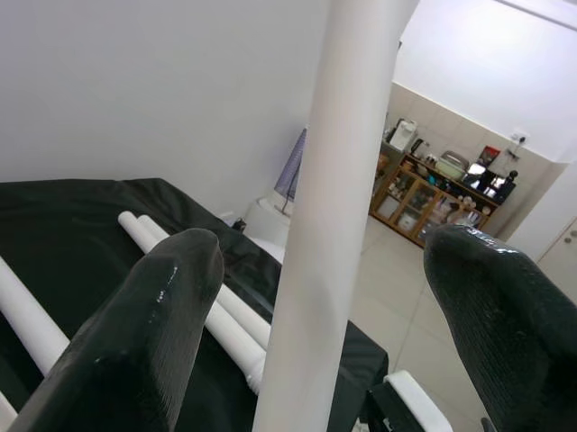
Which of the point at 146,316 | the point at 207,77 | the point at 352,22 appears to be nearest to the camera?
the point at 146,316

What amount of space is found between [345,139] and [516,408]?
0.260ft

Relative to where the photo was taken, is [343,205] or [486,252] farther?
[343,205]

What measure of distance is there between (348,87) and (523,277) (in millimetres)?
73

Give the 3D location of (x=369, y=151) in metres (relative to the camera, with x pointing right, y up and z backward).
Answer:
(0.024, 0.020, -0.118)

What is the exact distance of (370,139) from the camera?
0.118 m

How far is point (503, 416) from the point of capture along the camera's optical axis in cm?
6.8

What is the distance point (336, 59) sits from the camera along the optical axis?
0.380 feet

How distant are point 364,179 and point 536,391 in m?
0.072

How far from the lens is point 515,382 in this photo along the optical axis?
0.065 meters

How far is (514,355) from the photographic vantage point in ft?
0.213

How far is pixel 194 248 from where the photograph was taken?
8.7 centimetres

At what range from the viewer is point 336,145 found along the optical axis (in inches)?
4.52

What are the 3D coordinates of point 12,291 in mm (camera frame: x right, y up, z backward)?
(-301, -83, -391)

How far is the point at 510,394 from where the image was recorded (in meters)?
0.066

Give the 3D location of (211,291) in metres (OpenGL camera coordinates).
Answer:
(-0.022, -0.021, -0.099)

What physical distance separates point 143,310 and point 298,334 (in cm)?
6.1

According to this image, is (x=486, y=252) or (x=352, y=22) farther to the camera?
(x=352, y=22)

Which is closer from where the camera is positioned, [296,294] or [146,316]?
[146,316]

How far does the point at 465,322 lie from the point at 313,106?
78 millimetres

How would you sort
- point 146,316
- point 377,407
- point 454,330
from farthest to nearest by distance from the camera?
1. point 377,407
2. point 454,330
3. point 146,316

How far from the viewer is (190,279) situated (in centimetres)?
7.7

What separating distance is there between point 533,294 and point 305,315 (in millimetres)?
64
